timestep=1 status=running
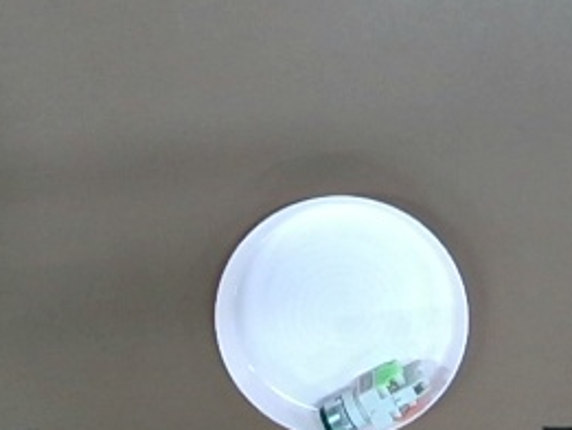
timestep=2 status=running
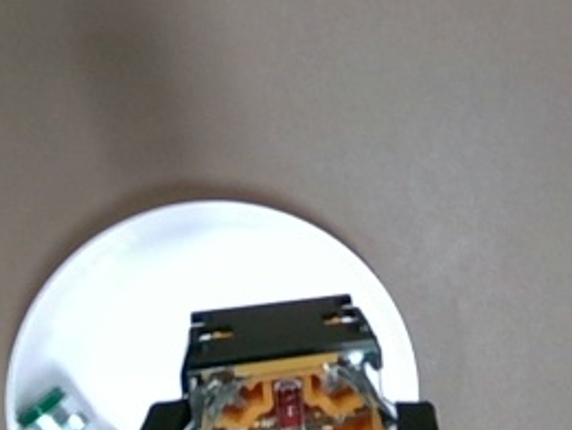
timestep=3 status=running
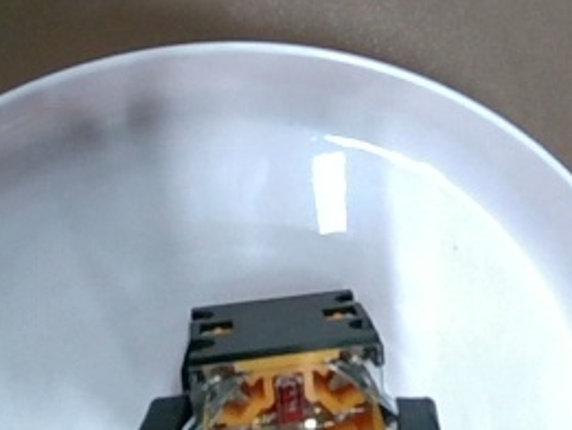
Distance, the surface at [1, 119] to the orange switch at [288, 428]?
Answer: around 0.070 m
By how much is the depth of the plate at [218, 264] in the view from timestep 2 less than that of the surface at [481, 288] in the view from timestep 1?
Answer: 0.230 m
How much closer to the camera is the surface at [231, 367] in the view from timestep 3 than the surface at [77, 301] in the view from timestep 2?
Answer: 0.248 m
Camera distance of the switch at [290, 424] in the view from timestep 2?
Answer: around 0.146 m
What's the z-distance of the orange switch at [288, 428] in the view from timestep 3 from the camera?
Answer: around 0.146 m
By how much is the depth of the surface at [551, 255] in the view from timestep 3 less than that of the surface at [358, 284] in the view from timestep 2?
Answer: 0.222 m
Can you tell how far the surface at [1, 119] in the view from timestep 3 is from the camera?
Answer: around 0.144 m
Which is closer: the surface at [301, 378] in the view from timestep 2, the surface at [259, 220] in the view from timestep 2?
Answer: the surface at [301, 378] in the view from timestep 2
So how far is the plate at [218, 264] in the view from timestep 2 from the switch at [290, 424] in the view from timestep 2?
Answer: around 0.251 m
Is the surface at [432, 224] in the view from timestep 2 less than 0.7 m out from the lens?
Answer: yes
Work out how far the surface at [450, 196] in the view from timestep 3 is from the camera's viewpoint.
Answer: around 0.167 m
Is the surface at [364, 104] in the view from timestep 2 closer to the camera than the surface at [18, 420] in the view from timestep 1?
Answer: yes
